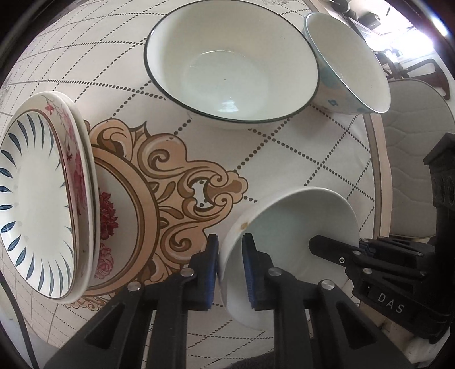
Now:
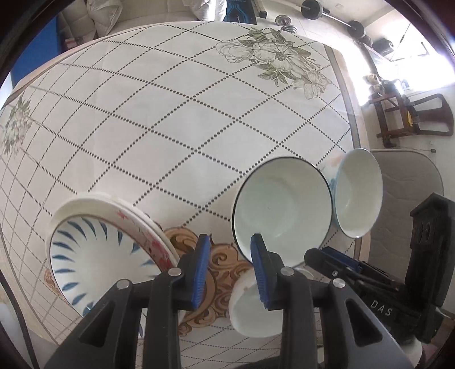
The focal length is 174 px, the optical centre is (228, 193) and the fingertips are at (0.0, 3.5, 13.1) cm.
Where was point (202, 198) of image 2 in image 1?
[139, 79]
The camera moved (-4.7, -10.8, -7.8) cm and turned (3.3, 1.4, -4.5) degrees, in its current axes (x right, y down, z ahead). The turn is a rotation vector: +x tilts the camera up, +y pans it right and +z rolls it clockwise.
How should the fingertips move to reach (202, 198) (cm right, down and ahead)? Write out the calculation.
Same point in image 1: (139, 79)
Lens distortion: too large to triangulate
Depth by eye ≈ 20.1 cm
Right of the camera = (x − centre x) × depth / focal length = (202 − 228) × 20.1 / 174 = -3.0 cm
Down from the camera = (y − centre y) × depth / focal length = (198 − 193) × 20.1 / 174 = 0.6 cm
Offset = (right, down, depth) − fingertips = (-3.0, 0.6, 20.1) − (0.0, 3.5, 13.1) = (-3.0, -2.9, 7.0) cm
Would closing now pinch that exact spot? no
